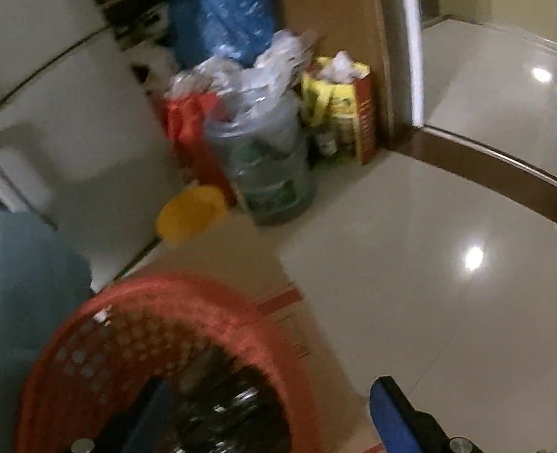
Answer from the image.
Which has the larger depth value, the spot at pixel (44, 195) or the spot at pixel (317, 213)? The spot at pixel (317, 213).
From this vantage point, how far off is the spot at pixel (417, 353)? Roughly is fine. 659 millimeters.
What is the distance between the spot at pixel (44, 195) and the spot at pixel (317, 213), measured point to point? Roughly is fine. 800 millimeters.
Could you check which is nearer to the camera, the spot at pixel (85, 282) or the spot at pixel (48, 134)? The spot at pixel (85, 282).
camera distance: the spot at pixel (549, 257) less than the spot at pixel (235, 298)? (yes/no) No.
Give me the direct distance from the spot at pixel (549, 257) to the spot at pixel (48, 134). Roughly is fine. 1423 millimeters.
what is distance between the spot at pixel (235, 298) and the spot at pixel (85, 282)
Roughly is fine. 246 millimeters.
